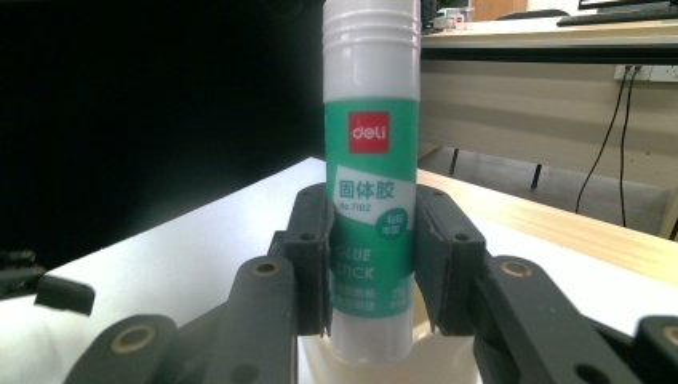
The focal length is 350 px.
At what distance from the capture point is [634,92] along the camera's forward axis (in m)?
1.080

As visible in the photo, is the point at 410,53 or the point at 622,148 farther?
the point at 622,148

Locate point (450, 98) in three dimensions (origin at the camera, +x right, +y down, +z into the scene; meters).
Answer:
(0.481, -0.400, 1.493)

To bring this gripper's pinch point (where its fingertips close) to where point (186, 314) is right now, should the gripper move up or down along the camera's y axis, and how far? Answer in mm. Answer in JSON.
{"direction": "down", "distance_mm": 106}

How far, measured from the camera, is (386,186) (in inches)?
3.43

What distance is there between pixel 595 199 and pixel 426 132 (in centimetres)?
77.4

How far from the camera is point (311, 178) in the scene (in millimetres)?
530

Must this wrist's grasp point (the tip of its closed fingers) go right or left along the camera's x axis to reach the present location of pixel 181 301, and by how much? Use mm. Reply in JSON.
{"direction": "left", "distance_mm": 158}

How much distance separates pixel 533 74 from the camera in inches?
48.70

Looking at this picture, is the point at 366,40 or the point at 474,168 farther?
the point at 474,168

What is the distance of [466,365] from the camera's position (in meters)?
0.162

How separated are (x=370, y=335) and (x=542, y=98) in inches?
55.90

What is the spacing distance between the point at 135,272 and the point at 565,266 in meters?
0.433

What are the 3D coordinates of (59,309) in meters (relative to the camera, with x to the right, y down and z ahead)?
(-0.213, 0.091, 0.264)

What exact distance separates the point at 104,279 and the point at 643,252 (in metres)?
0.560

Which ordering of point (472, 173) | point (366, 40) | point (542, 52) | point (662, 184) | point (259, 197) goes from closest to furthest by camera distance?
point (366, 40) < point (259, 197) < point (542, 52) < point (662, 184) < point (472, 173)

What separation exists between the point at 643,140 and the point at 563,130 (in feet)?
0.738

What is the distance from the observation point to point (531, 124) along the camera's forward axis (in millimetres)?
1318

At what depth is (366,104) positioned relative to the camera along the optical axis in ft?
0.272

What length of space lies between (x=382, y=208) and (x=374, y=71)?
3.3 cm

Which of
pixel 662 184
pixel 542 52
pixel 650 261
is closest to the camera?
pixel 650 261

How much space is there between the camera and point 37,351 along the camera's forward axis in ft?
0.983

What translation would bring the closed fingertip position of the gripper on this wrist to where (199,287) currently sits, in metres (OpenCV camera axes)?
(-0.147, 0.089, 0.232)

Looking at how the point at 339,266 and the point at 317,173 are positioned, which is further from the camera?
the point at 317,173

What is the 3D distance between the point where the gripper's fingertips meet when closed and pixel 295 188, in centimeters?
40.2

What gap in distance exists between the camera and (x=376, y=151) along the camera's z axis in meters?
0.085

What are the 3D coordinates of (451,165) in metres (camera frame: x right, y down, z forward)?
(0.637, -0.145, 1.954)
